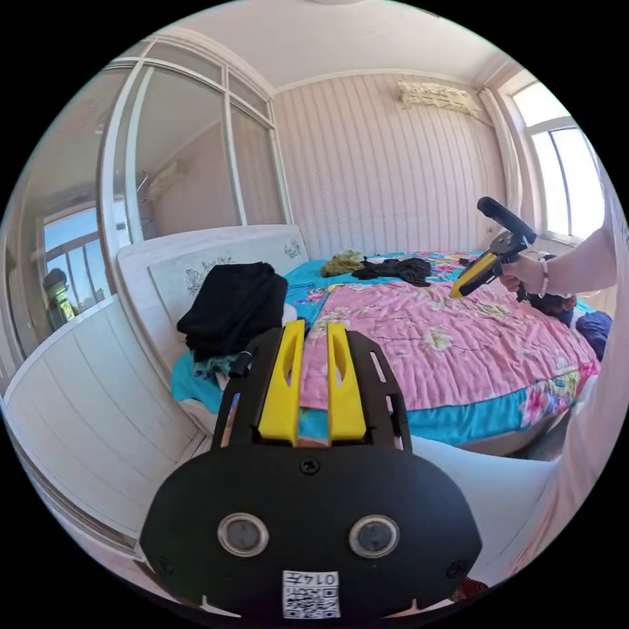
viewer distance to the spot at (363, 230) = 201.6 centimeters
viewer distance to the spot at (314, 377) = 47.6 centimeters
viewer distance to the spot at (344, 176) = 174.5 centimeters
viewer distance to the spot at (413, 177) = 154.7 centimeters
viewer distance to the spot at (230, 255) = 101.0 centimeters
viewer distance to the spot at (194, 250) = 76.2 centimeters
